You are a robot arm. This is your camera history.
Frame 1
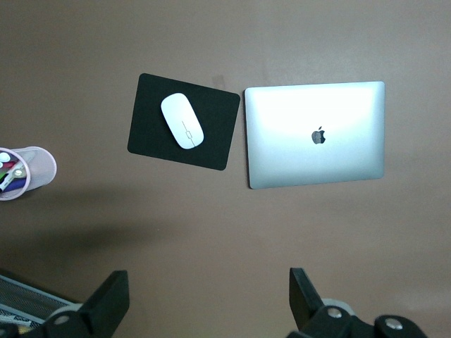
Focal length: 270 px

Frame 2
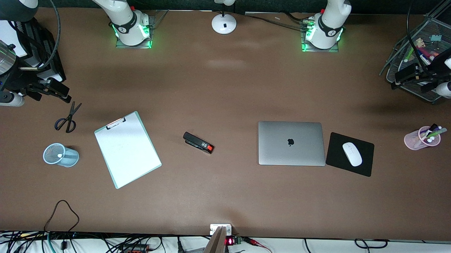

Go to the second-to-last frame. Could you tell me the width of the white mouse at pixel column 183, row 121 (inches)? 2.2
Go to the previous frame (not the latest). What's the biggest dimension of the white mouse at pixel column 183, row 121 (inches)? 4.4
